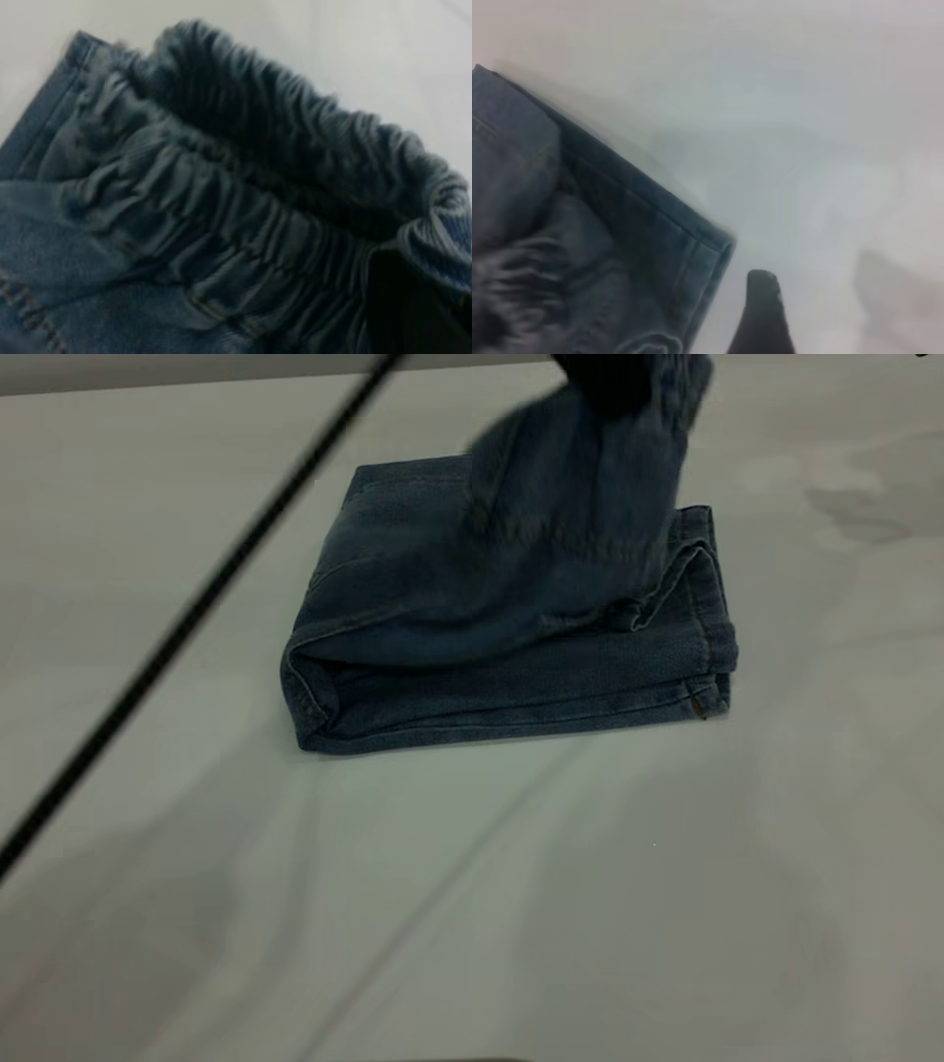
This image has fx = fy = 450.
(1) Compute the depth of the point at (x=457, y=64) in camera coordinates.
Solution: 33.3 centimeters
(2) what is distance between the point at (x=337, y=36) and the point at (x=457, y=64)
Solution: 9.3 centimeters
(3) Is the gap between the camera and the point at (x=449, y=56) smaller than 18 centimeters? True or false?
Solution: false
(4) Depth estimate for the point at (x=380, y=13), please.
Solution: 32.7 centimeters
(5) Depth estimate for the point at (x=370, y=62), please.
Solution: 31.8 centimeters
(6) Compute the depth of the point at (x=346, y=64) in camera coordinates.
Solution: 31.4 centimeters
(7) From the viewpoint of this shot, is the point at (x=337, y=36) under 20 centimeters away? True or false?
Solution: false
